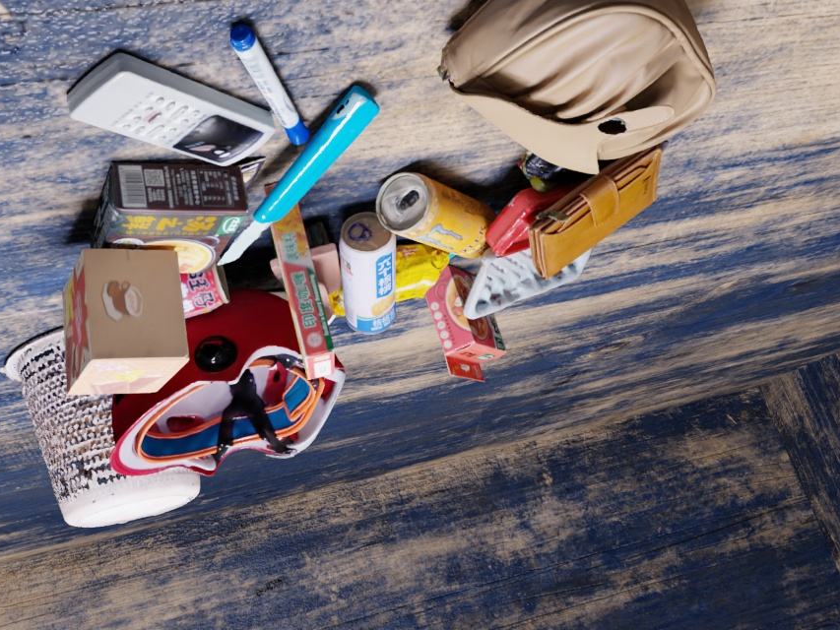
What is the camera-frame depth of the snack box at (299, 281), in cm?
77.4
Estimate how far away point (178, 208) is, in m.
0.705
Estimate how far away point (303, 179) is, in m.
0.706
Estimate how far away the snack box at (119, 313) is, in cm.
72.4
